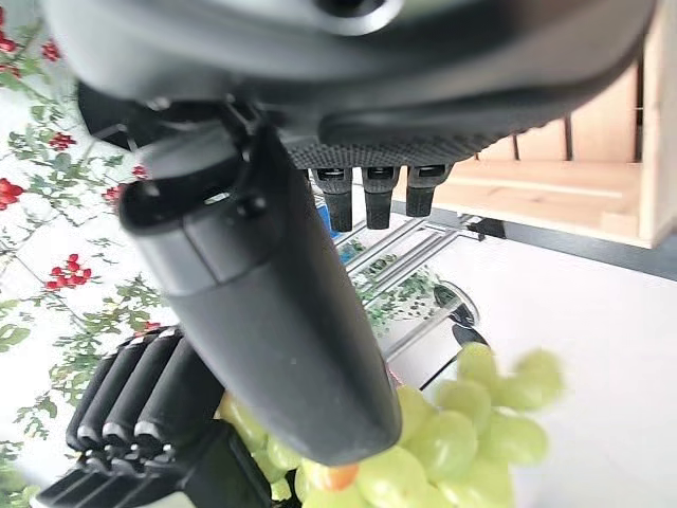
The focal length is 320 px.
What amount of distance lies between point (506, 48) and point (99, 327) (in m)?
1.107

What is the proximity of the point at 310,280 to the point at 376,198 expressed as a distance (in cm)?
11.7

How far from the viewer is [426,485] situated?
0.122 meters

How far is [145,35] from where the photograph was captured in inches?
1.54

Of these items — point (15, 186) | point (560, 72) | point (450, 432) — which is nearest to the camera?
point (560, 72)

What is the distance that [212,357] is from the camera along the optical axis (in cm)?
6.0

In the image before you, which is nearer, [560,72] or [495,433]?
[560,72]

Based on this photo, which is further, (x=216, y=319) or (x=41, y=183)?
(x=41, y=183)

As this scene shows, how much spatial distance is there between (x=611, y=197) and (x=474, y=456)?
291 millimetres

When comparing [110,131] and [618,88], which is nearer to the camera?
[110,131]

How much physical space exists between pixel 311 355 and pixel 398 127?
0.145ft

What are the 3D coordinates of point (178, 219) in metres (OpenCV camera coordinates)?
(-0.024, -0.007, 0.049)

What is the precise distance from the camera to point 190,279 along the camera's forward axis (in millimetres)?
52

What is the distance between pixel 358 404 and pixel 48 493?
15.5cm

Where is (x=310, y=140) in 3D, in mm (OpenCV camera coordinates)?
(-4, -23, 60)

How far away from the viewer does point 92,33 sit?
3.8 centimetres

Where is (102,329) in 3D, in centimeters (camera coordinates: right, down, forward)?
(-65.1, 18.9, 89.6)

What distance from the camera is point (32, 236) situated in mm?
789

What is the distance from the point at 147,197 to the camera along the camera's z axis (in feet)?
0.167

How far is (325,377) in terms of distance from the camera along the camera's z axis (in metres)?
0.064

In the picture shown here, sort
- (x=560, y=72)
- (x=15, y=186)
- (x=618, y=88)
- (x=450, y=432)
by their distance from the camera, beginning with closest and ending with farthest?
(x=560, y=72)
(x=450, y=432)
(x=618, y=88)
(x=15, y=186)

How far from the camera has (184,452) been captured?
126 millimetres

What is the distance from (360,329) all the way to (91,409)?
138 mm
